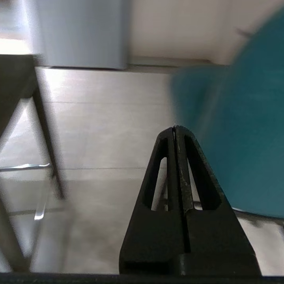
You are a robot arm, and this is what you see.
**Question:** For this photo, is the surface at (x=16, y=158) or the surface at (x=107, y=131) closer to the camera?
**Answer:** The surface at (x=16, y=158).

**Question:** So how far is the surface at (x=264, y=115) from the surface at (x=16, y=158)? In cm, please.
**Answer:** Roughly 120 centimetres.

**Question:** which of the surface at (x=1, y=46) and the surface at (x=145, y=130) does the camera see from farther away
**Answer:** The more distant is the surface at (x=1, y=46).

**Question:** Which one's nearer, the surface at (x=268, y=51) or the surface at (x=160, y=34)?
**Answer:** I'd say the surface at (x=268, y=51).

